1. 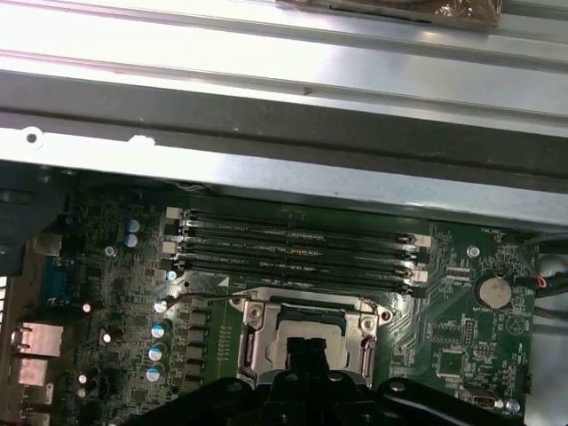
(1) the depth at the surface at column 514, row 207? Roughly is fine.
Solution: 7 centimeters
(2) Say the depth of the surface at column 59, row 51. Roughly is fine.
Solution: 24 centimeters
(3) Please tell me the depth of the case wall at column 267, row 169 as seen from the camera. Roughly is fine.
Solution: 7 centimeters
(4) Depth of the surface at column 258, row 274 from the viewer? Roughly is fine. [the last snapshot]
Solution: 22 centimeters
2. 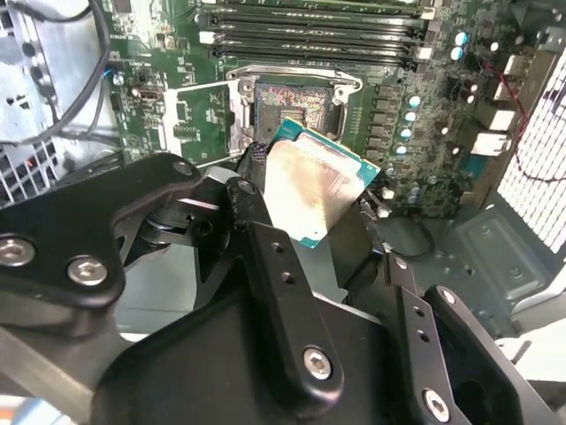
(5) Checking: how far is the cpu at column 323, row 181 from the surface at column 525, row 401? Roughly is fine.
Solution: 9 centimeters
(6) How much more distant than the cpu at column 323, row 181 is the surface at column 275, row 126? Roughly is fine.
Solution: 14 centimeters
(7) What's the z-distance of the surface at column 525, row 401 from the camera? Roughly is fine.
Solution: 8 centimeters
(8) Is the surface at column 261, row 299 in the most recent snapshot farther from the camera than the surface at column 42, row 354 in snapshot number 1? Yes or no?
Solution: no
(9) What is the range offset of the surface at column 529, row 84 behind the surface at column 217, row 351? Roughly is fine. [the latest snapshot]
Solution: 18 centimeters
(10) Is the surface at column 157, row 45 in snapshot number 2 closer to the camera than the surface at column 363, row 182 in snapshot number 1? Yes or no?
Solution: no
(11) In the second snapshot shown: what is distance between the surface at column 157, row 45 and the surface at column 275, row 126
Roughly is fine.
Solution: 10 centimeters
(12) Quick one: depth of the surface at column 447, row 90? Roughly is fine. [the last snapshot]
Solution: 27 centimeters
